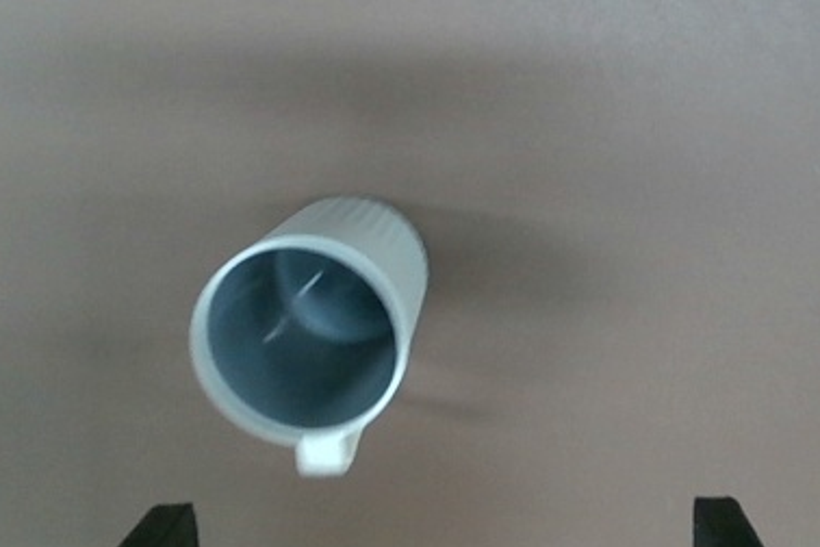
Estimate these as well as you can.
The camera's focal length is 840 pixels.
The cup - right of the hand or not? nope
